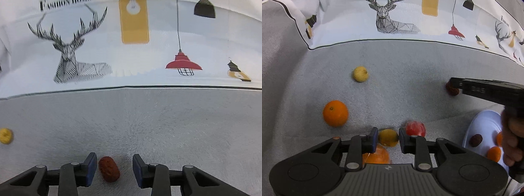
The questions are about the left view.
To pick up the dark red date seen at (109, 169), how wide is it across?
Around 2.3 centimetres.

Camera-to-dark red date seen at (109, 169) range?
Around 17.9 centimetres.

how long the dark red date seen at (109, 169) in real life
Around 3.3 centimetres.

